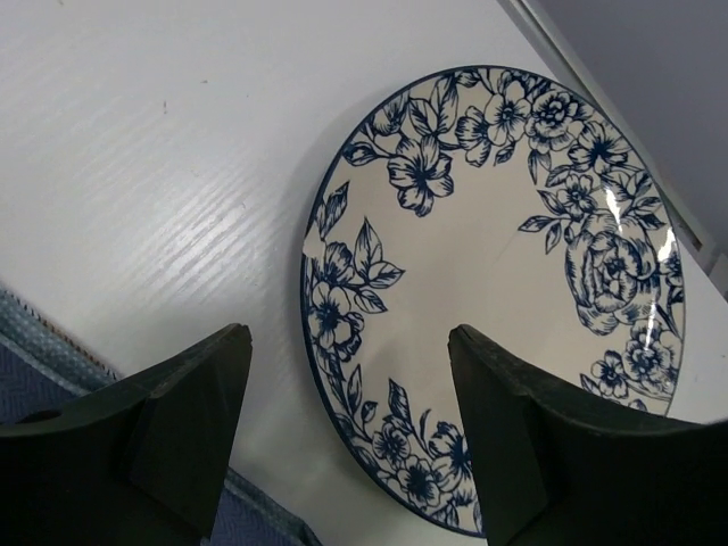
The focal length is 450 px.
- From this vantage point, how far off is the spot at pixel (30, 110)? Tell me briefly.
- About 14.7 cm from the camera.
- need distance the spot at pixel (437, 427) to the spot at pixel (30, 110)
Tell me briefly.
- Straight line: 19.2 cm.
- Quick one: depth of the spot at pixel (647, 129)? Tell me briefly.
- 28.7 cm or so.
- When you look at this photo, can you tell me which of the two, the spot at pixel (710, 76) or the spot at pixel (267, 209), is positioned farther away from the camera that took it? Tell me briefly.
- The spot at pixel (710, 76), by depth.
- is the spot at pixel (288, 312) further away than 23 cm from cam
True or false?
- False
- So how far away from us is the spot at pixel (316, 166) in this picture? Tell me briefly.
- Maybe 18.4 cm.
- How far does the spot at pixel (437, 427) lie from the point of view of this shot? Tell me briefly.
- I'd estimate 19.3 cm.
